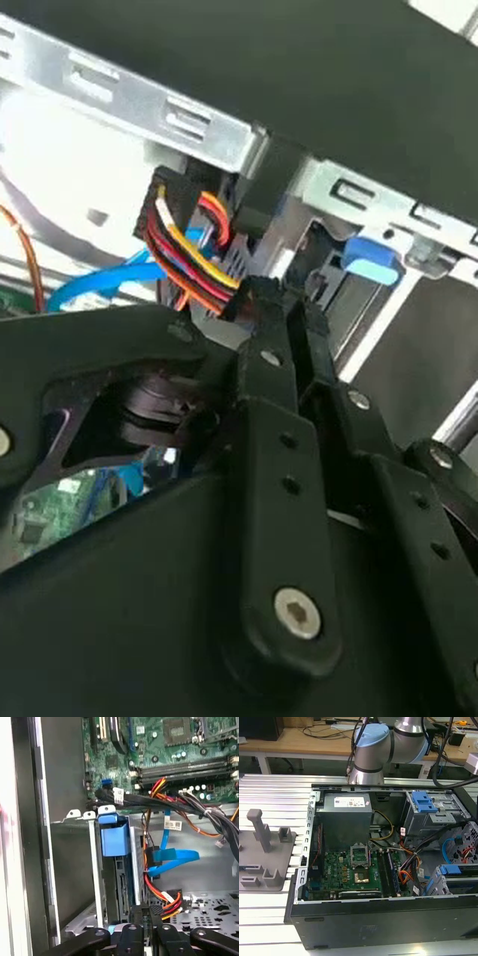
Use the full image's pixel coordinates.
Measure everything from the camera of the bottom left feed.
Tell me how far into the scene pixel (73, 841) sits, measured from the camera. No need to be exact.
Maybe 28 centimeters.
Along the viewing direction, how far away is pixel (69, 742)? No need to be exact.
Maybe 30 centimeters.
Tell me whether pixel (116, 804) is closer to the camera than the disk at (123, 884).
No
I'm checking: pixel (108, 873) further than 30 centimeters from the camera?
No
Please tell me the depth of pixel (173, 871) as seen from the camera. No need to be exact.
Pixel (173, 871) sits about 33 centimeters away.
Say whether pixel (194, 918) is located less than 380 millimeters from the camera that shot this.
Yes
